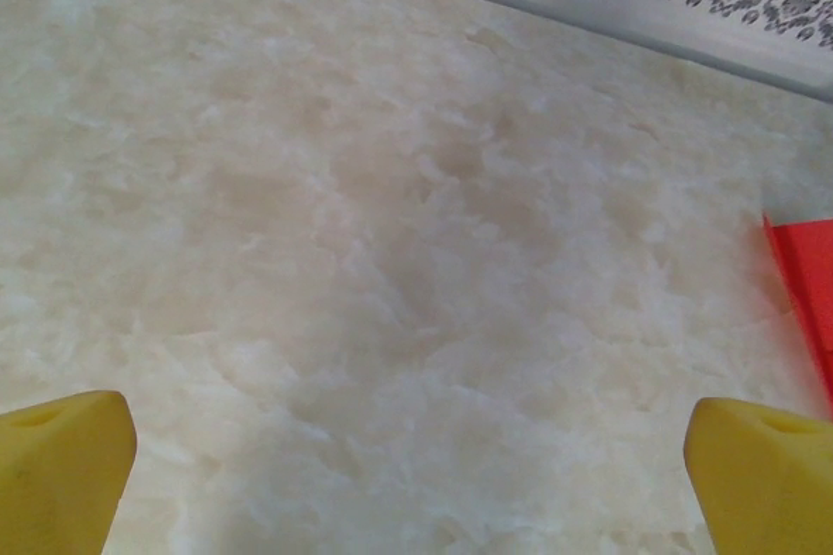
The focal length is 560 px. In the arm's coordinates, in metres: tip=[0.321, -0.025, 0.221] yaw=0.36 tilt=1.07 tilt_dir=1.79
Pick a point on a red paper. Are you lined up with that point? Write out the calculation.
Red paper: at (819, 255)
Going straight down, the gripper lands at: (299, 533)
Offset right in the picture ~ 0.347 m
Offset up in the picture ~ 0.180 m
Picture right, in the arm's axes = (cos(yaw), sin(yaw)) = (cos(0.36), sin(0.36)) = (0.936, 0.352)
Picture up, in the arm's axes = (-sin(yaw), cos(yaw)) = (-0.352, 0.936)
Move = offset right * picture right + offset up * picture up = 0.347 * (0.936, 0.352) + 0.180 * (-0.352, 0.936) = (0.261, 0.291) m
New position = tip + move = (0.321, -0.025) + (0.261, 0.291) = (0.582, 0.266) m
Length of the move = sqrt(0.261**2 + 0.291**2) = 0.391 m
Lined up (within 0.02 m)? 0.391 >= 0.02, so no
